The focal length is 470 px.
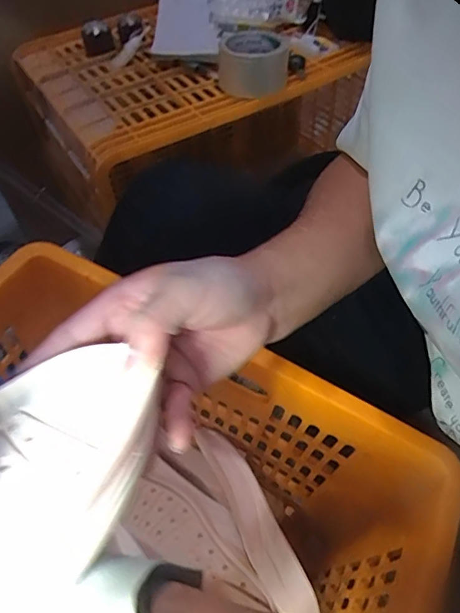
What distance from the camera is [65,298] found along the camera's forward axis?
55.6 cm

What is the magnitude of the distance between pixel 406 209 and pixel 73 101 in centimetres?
60.3

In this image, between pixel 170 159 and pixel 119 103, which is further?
pixel 170 159

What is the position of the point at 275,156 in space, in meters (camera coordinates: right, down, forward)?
(0.129, -0.424, 1.340)

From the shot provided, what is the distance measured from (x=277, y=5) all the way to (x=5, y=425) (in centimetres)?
80.1

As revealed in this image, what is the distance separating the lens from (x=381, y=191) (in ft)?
1.026

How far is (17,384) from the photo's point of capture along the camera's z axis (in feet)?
0.822

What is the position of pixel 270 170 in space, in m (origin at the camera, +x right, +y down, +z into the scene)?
(0.115, -0.384, 1.335)

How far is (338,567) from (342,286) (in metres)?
0.392

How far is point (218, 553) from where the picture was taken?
0.607m

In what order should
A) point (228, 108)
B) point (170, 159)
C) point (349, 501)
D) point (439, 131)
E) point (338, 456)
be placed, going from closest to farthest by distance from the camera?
1. point (439, 131)
2. point (338, 456)
3. point (349, 501)
4. point (228, 108)
5. point (170, 159)

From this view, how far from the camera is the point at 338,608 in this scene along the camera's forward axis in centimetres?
52.3

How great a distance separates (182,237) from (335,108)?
0.489 meters

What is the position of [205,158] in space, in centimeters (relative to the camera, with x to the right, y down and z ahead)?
(-5.9, -35.7, 114.2)

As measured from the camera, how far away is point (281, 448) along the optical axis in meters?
0.564

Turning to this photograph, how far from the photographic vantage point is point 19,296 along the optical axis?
0.502 meters

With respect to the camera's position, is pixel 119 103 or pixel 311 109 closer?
pixel 119 103

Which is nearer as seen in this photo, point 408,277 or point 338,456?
point 408,277

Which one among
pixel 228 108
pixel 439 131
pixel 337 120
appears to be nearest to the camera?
pixel 439 131

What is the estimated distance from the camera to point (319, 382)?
0.426 metres

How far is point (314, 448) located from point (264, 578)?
6.36 inches

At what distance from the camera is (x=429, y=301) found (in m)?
0.274

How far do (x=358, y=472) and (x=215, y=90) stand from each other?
60.1cm
